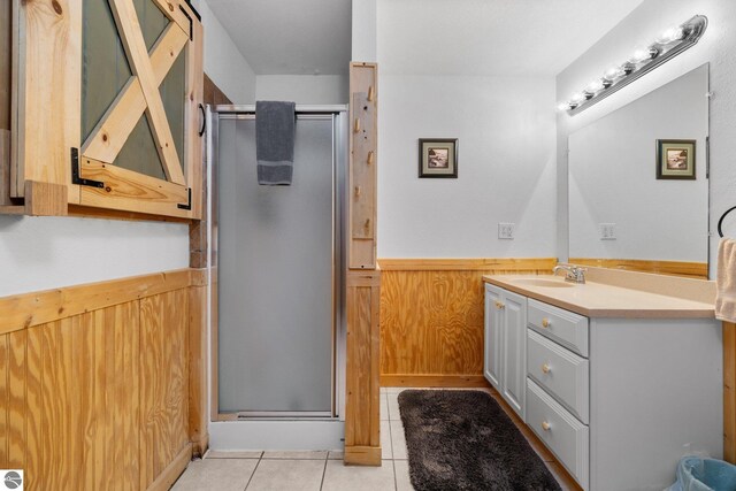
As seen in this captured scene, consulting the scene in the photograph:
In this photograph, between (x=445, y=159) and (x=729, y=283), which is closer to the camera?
(x=729, y=283)

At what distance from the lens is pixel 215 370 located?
5.89 feet

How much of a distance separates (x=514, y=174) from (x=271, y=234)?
1.98 metres

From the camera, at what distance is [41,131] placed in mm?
863

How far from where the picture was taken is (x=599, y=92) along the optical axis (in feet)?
7.29

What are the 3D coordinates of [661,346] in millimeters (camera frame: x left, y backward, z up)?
(-1185, -1355, -408)

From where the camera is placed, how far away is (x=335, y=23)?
2166mm

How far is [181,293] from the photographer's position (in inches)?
64.1

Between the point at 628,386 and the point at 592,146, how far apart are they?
5.39 feet

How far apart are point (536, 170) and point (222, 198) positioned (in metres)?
2.34

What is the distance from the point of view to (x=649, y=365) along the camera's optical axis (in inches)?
53.3

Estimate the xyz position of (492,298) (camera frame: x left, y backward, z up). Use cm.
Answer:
(-89, -240, -38)

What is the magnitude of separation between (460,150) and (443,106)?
38 cm

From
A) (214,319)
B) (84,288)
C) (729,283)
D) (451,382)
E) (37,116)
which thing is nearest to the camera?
(37,116)

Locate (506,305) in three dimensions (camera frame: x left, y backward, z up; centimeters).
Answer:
(-89, -217, -39)

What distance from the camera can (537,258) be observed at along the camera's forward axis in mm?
2699

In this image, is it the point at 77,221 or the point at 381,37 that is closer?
the point at 77,221

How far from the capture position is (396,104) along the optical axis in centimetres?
268

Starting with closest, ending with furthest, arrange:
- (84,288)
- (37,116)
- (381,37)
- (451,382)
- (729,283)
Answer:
1. (37,116)
2. (84,288)
3. (729,283)
4. (381,37)
5. (451,382)

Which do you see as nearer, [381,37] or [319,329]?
[319,329]

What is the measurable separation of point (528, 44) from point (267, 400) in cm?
277

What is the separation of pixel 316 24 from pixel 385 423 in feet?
8.46

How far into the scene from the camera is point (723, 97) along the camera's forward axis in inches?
57.9
